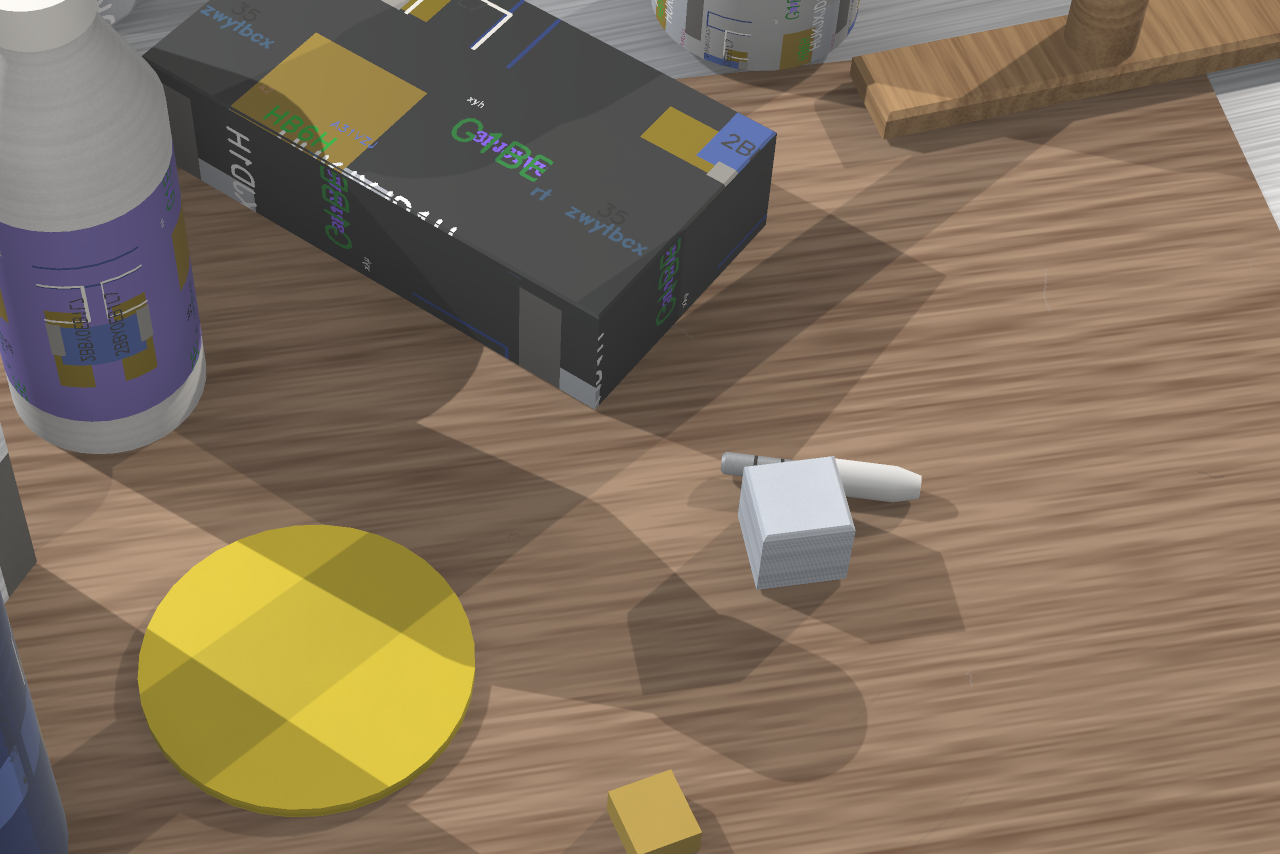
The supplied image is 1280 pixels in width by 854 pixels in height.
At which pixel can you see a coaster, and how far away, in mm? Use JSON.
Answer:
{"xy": [306, 670], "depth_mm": 652}

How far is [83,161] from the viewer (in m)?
0.61

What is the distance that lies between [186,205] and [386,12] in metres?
0.09

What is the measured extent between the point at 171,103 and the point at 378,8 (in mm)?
69

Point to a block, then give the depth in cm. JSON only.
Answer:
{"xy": [654, 817], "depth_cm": 62.4}

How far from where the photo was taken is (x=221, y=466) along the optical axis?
27.42 inches

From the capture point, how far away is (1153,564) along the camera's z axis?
27.15 inches

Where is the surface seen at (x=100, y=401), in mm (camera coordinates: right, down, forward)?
(-148, -7, 679)

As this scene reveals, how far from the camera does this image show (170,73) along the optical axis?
0.73 metres

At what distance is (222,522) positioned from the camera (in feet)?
2.25

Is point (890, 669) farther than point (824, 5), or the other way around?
point (824, 5)

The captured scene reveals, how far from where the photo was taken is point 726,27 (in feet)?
2.56

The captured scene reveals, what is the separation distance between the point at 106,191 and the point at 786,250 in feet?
0.73

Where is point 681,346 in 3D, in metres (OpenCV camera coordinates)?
(0.012, -0.024, 0.730)

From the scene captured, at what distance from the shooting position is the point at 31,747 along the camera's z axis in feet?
1.86

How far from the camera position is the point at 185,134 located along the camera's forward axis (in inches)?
29.49

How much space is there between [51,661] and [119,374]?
0.260 ft

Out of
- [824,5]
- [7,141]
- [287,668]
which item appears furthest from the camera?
[824,5]

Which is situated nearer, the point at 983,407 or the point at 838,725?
the point at 838,725
